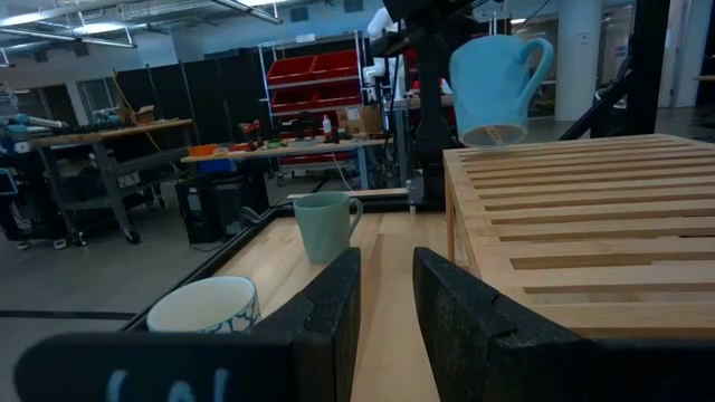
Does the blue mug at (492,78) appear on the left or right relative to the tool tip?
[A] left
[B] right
B
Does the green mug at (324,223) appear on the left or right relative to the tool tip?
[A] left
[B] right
A
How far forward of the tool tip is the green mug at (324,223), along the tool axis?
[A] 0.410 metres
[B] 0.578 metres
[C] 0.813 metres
A
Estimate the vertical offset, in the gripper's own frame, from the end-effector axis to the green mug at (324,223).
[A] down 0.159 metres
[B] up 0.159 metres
A
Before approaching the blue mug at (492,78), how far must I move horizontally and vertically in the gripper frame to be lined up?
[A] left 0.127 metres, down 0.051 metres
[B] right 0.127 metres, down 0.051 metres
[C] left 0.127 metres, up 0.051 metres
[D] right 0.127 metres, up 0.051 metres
D
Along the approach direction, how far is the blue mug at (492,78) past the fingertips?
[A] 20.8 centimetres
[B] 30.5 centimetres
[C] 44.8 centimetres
B
